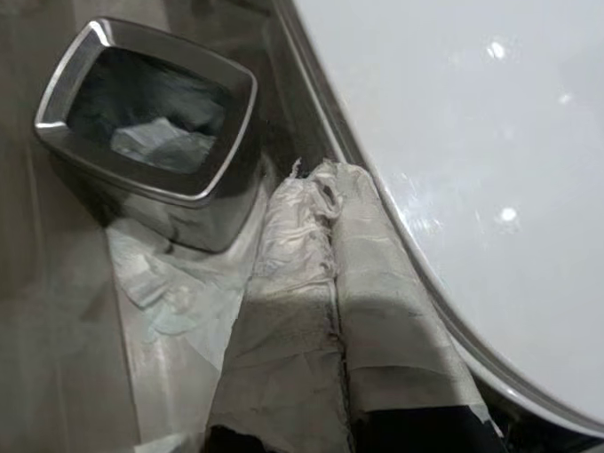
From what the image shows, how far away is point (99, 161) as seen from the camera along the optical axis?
60.5 cm

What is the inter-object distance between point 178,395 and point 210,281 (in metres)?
0.173

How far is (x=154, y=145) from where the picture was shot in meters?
0.759

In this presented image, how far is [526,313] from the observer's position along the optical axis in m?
0.428

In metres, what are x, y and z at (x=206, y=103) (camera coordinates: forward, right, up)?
(0.702, -0.119, 0.151)

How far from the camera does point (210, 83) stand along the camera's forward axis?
2.142ft

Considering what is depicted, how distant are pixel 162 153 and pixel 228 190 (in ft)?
0.483

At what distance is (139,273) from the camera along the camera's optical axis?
85.3 centimetres

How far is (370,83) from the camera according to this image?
1.513ft

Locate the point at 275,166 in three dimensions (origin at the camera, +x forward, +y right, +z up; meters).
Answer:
(0.932, -0.045, 0.097)

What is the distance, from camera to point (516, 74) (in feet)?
1.535

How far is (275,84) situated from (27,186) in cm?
48.7

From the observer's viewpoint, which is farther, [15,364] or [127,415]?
[127,415]

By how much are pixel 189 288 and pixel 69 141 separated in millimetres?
325

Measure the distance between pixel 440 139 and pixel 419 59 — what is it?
0.069m

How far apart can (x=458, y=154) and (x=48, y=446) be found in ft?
1.431

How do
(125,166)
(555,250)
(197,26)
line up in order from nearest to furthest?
(555,250)
(125,166)
(197,26)

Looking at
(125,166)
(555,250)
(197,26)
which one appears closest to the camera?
(555,250)

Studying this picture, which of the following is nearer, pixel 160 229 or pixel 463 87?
pixel 463 87

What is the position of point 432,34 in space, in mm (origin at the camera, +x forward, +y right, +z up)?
(473, 104, 156)

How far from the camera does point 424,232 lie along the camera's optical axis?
17.21 inches

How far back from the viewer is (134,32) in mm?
644

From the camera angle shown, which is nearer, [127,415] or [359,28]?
[359,28]
